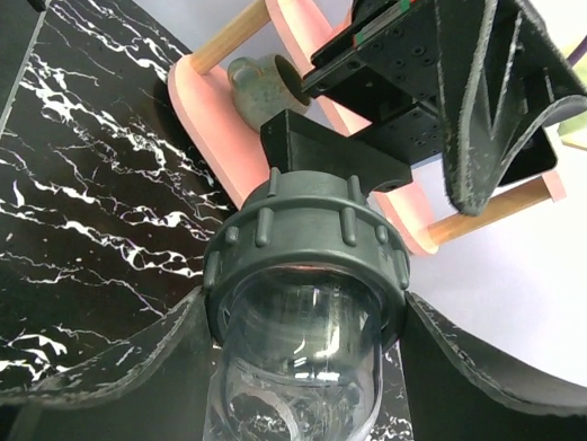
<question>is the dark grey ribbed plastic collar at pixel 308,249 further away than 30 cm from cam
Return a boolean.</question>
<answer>false</answer>
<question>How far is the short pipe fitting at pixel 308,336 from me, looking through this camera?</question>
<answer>About 11.6 cm.</answer>
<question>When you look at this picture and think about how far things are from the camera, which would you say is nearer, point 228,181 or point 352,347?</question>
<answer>It looks like point 352,347 is nearer.</answer>
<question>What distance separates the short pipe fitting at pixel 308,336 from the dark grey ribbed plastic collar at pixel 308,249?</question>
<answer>2.3 cm</answer>
